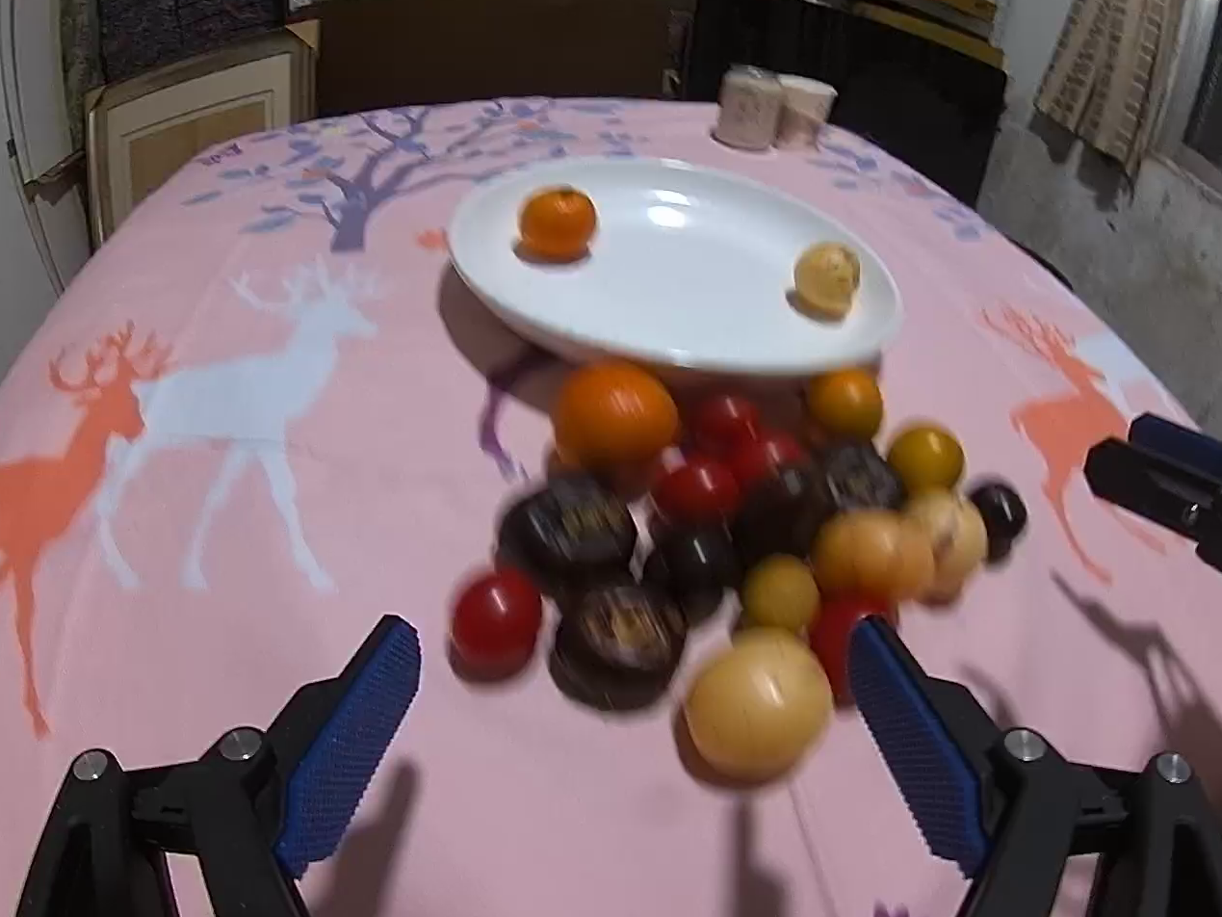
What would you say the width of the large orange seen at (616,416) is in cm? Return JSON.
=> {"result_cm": 4.5}
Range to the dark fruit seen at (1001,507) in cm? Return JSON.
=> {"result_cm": 21.8}
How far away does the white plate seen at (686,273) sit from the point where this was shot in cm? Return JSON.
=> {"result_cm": 34.2}
